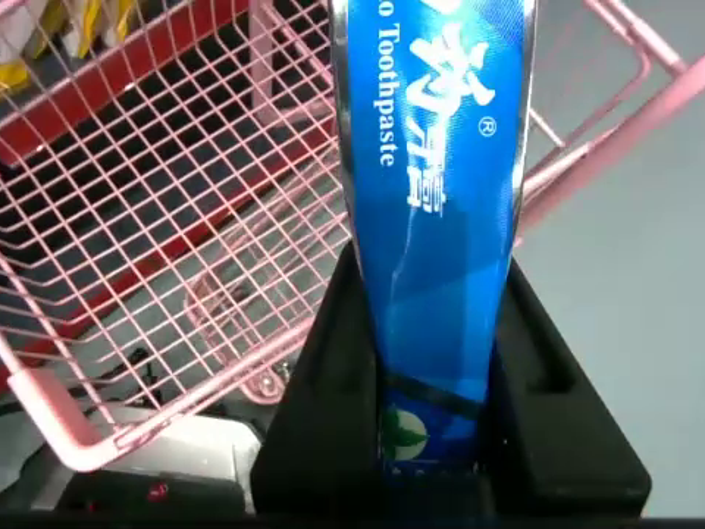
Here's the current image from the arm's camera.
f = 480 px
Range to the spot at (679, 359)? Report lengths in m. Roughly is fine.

Roughly 1.02 m.

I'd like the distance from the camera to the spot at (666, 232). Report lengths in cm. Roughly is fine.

Roughly 107 cm.

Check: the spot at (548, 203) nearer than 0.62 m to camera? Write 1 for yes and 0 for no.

1

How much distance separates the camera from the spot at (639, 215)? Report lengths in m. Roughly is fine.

Roughly 1.07 m.

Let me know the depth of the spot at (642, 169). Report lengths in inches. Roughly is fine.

Roughly 43 in.

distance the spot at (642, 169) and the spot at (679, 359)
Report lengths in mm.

Roughly 446 mm.

